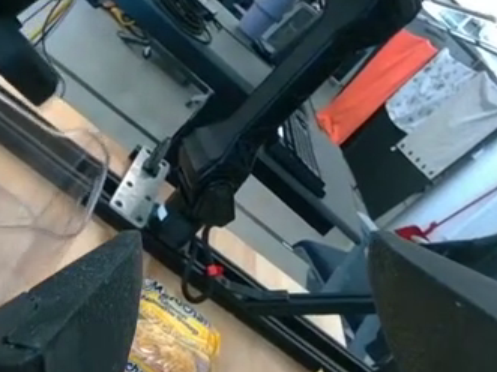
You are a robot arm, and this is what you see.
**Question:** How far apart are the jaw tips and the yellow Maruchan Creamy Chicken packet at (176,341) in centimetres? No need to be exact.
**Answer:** 38

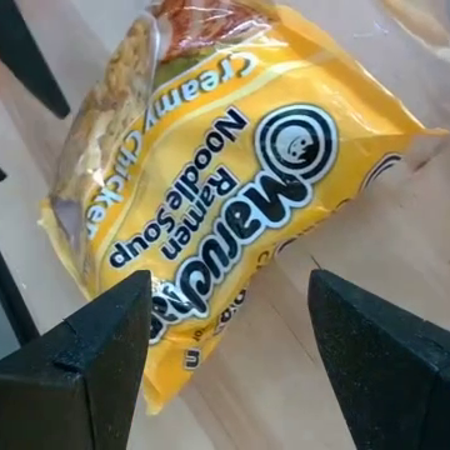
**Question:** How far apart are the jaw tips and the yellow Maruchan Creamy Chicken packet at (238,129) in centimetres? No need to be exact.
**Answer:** 5

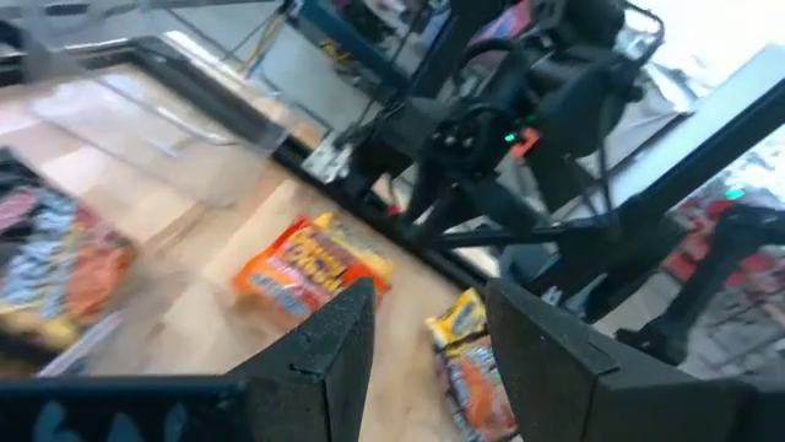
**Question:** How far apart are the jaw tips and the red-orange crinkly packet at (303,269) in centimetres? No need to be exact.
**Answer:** 33

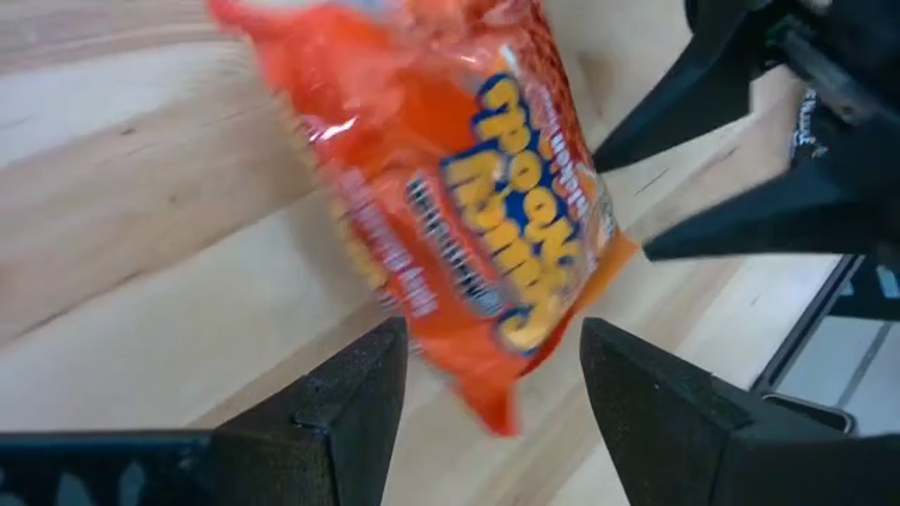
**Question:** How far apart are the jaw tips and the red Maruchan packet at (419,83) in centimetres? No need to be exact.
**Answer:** 7

